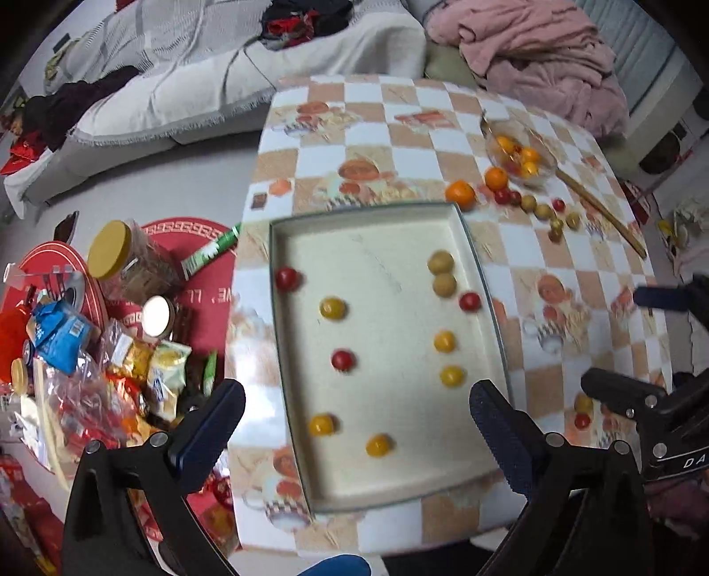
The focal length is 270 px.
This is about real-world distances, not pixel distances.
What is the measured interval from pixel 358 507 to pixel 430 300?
21.7cm

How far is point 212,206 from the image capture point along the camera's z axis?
37.14 inches

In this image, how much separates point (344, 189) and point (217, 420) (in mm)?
301

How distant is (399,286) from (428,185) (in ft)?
0.498

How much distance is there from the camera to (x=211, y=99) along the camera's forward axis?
0.647 metres

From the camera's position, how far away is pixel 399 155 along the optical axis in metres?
0.342

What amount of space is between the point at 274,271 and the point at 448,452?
0.830 feet

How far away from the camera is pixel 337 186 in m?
0.321

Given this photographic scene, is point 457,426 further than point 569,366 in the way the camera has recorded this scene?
No

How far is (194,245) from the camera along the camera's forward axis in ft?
1.641

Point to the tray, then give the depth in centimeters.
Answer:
[460, 478], 21.0 centimeters

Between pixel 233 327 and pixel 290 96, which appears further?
pixel 290 96

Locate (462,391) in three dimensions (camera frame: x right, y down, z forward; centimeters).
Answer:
(10.8, 9.1, 25.4)

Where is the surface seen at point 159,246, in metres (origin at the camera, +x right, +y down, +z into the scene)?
(-0.405, -0.115, 0.445)

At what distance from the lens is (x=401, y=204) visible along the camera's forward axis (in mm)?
278

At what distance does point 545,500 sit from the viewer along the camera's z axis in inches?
1.68

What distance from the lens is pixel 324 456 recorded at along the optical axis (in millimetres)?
232

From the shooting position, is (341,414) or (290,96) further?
(290,96)
